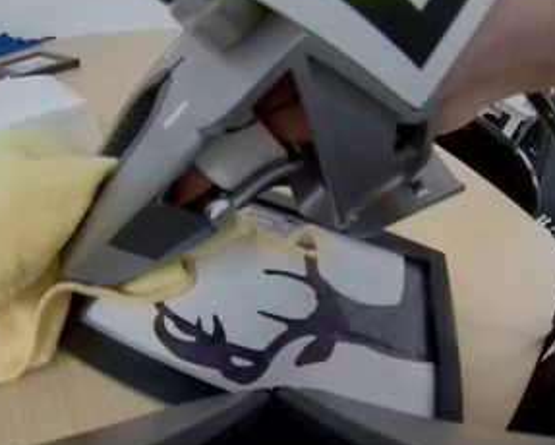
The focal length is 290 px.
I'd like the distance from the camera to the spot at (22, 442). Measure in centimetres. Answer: Approximately 7.4 centimetres.
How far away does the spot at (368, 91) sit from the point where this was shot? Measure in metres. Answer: Depth: 0.070 metres.
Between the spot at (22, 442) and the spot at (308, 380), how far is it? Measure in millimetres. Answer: About 127 millimetres.
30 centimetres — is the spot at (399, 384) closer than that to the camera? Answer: yes
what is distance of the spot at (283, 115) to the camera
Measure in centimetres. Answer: It's roughly 9.4 centimetres from the lens.
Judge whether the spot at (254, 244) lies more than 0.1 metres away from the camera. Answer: yes
